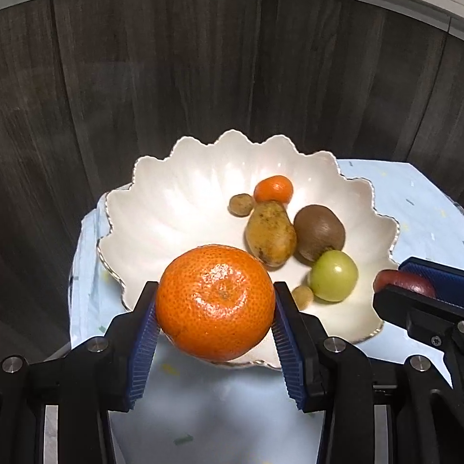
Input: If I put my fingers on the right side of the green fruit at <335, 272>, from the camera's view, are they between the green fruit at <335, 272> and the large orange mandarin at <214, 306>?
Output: No.
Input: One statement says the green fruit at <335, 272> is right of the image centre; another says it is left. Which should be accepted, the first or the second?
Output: The first.
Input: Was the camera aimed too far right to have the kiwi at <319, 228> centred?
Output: No.
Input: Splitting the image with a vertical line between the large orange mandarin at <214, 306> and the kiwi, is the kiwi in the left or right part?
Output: Right.
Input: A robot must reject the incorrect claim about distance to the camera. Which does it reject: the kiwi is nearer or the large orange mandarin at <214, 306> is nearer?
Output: The kiwi is nearer.
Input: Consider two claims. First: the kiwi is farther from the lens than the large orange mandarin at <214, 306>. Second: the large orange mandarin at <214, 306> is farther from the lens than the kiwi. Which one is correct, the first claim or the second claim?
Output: The first claim.
